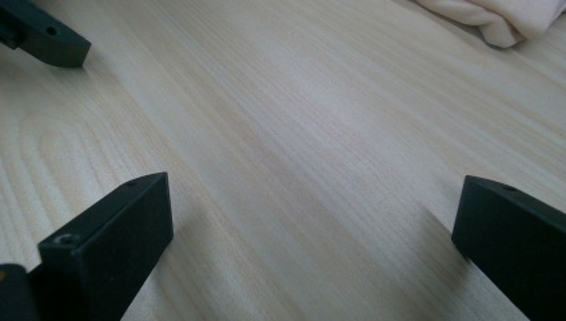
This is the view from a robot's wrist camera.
How far is pixel (426,48) from where the picture was taken?
Answer: approx. 0.135 meters
Estimate the real-world distance between pixel (387,269) and pixel (282,194).
Answer: approx. 0.041 meters
Where along the depth axis is pixel (282,194), counting from the camera?
Answer: approx. 0.102 meters
Distance of pixel (175,50) from the lens?
Answer: approx. 0.136 meters
